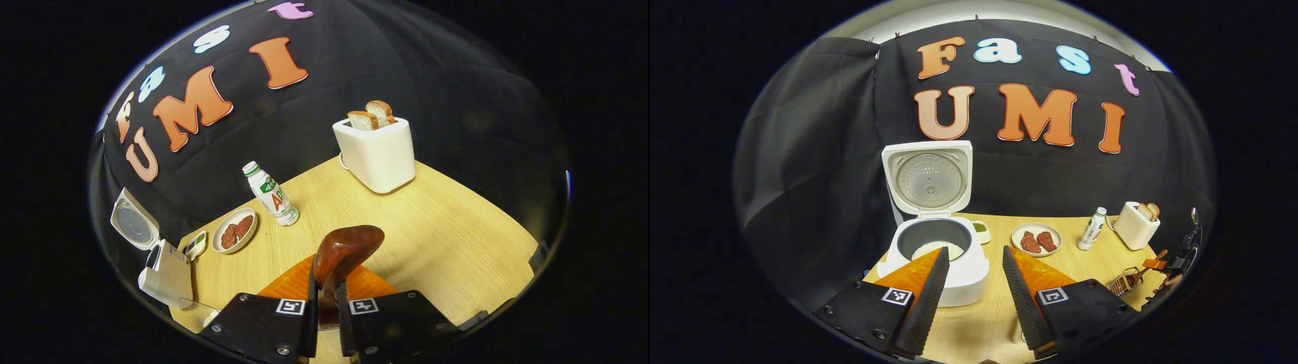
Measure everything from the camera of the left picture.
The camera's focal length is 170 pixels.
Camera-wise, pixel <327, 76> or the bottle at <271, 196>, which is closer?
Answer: the bottle at <271, 196>
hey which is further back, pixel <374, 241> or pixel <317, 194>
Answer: pixel <317, 194>
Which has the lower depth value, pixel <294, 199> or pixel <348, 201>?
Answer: pixel <348, 201>
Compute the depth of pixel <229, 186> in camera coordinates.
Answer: around 0.656 meters
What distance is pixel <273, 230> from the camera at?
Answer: around 0.420 meters
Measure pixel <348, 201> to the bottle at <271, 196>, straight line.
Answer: around 0.187 meters
